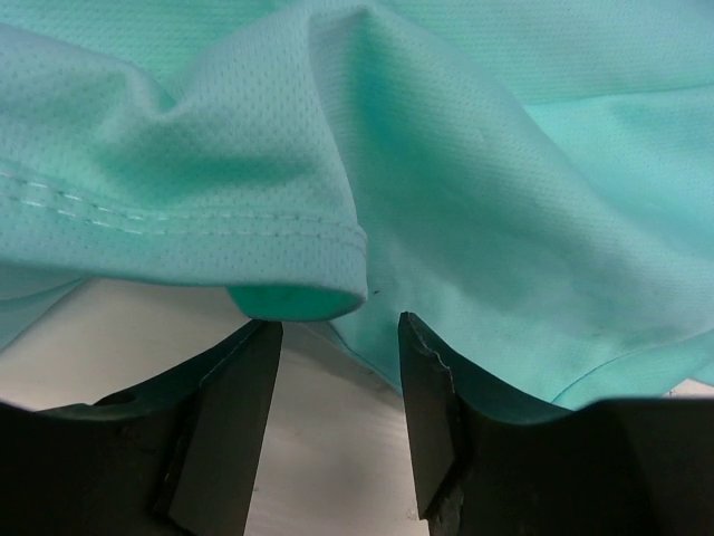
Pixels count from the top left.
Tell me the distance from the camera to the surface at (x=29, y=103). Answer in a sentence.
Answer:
The camera sees the surface at (x=29, y=103) at a depth of 6.2 cm.
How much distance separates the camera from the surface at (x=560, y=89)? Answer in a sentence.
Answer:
From the lens, the surface at (x=560, y=89) is about 13.2 cm away.
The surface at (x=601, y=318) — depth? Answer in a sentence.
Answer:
The z-distance from the camera to the surface at (x=601, y=318) is 15.4 cm.
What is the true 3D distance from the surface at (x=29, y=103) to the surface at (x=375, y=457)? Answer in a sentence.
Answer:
The Euclidean distance from the surface at (x=29, y=103) to the surface at (x=375, y=457) measures 16.4 cm.
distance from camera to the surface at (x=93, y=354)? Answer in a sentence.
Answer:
In camera coordinates, the surface at (x=93, y=354) has a depth of 17.9 cm.
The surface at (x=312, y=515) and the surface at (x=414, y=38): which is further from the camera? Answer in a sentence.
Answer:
Of the surface at (x=312, y=515) and the surface at (x=414, y=38), the more distant from the viewpoint is the surface at (x=312, y=515).
